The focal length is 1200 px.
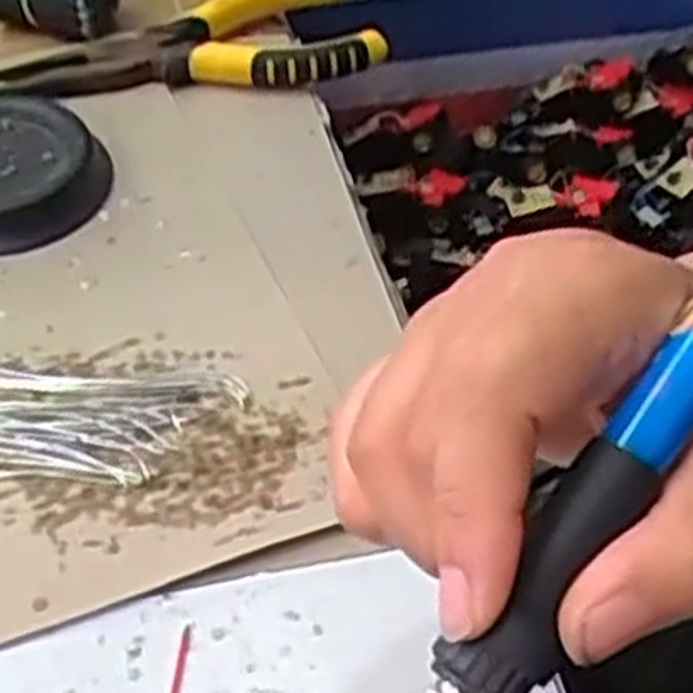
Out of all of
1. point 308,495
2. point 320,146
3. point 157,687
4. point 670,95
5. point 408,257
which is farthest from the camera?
point 670,95

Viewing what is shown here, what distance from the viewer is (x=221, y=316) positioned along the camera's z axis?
1.386 ft

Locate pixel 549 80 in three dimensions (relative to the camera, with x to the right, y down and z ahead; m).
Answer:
(0.210, -0.274, 1.270)

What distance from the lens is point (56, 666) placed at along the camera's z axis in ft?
1.07

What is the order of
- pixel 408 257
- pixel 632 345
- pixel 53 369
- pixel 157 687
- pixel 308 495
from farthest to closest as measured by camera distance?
pixel 408 257
pixel 53 369
pixel 308 495
pixel 157 687
pixel 632 345

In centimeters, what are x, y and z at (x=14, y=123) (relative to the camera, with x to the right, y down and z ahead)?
(-13.0, -8.7, 47.8)

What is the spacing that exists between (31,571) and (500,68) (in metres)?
1.01

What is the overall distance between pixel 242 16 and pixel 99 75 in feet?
0.23

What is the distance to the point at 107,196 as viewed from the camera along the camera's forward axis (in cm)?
45.8

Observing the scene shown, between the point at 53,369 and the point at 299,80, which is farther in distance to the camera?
the point at 299,80

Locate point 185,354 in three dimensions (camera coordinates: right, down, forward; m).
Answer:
(-0.054, 0.003, 0.406)

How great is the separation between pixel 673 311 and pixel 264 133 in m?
0.29

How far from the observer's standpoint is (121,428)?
381 mm

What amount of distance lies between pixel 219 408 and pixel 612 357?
188 mm

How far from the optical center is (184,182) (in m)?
0.47

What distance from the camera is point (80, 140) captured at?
1.502 ft

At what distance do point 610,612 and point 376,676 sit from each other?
4.98 inches

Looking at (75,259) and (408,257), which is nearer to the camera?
(75,259)

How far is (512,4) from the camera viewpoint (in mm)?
1224

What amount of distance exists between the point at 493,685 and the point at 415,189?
96.6 cm

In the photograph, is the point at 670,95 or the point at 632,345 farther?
the point at 670,95

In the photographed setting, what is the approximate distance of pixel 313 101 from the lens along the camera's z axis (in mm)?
503

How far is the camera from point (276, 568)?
349 millimetres
